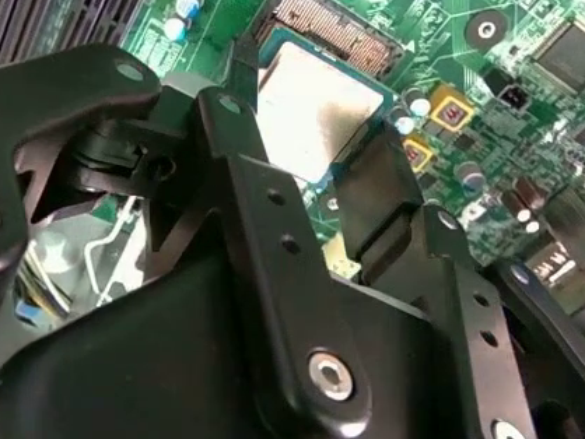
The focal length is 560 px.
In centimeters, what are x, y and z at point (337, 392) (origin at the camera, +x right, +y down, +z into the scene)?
(0.5, 2.1, 6.7)

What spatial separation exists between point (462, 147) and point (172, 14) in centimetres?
10.2

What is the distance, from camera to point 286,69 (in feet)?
0.476

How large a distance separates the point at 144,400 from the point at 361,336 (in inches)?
1.51

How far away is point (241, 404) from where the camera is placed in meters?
0.067

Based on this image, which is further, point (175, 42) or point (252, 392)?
point (175, 42)

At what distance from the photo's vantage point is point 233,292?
0.080 meters

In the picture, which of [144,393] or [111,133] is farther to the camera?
[111,133]

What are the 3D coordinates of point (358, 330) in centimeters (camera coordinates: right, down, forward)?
(1.0, 1.7, 8.8)

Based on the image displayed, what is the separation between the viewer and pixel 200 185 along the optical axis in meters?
0.100

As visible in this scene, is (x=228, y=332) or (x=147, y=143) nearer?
(x=228, y=332)

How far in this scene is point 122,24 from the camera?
149 mm

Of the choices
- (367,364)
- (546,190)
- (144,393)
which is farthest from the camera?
(546,190)

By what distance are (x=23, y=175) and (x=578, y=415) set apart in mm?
110

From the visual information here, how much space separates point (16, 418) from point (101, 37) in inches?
4.86

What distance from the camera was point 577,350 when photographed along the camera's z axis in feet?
0.379

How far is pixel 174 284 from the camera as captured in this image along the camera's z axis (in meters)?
0.076

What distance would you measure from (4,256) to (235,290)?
0.101 ft

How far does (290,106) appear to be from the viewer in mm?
152

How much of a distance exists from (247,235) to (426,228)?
5.4 centimetres

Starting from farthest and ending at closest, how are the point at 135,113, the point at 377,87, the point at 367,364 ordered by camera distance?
the point at 377,87 → the point at 135,113 → the point at 367,364

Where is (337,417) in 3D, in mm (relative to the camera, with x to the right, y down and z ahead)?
(5, 23, 64)

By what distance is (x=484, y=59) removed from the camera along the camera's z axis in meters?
0.168
